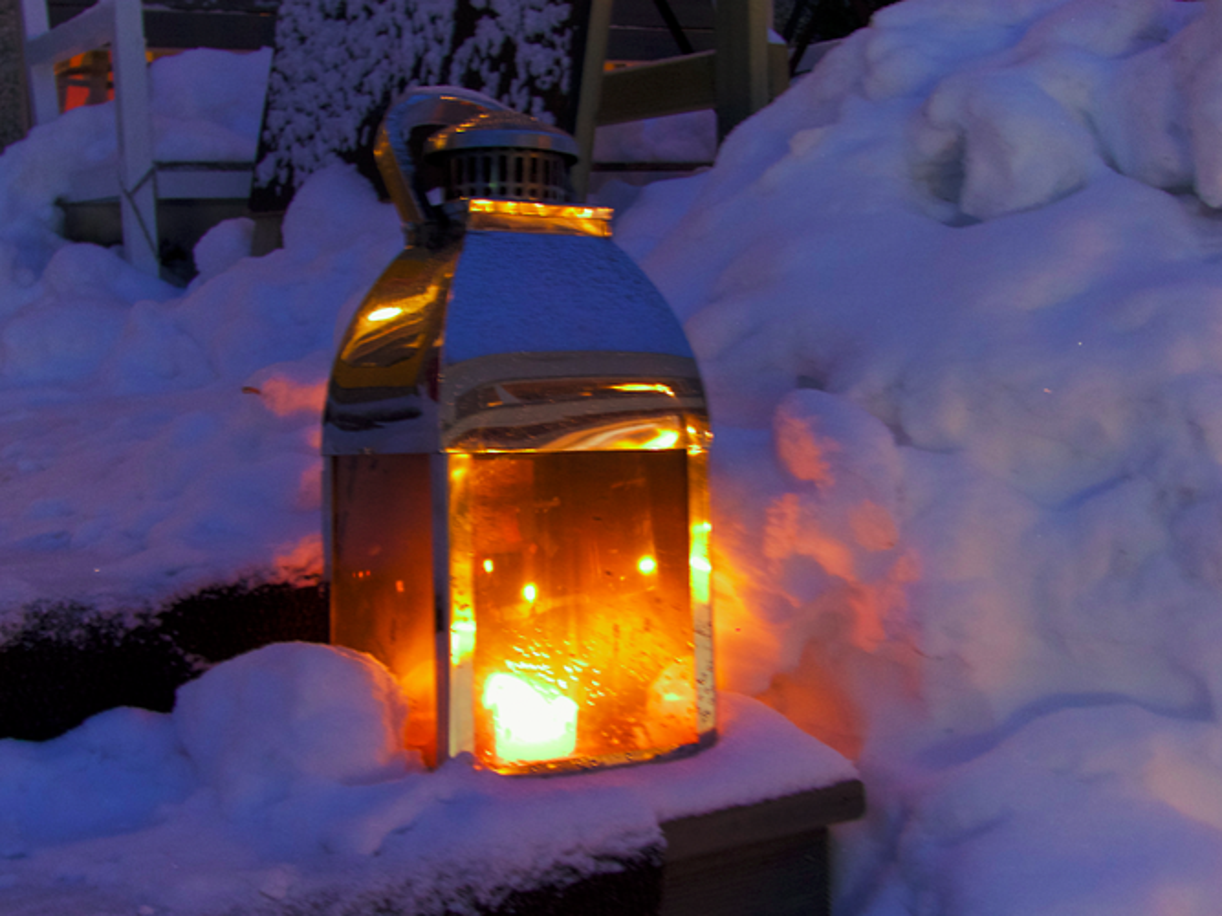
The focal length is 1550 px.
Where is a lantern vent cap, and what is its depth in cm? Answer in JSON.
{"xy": [504, 158], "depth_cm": 90.1}
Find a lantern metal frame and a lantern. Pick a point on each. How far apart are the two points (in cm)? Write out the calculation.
Lantern metal frame: at (499, 387), depth ≈ 85.1 cm
Lantern: at (521, 464), depth ≈ 90.7 cm
Difference in the image plane ≈ 4.3 cm
Depth difference = 90.7 - 85.1 = 5.6 cm
Distance = √(difference in the image plane² + depth difference²) = √(4.3² + 5.6²) = 7.1 cm
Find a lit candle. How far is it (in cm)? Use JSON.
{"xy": [530, 720], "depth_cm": 89.0}
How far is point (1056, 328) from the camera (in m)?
1.01
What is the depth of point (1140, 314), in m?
0.98
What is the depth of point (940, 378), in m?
1.02
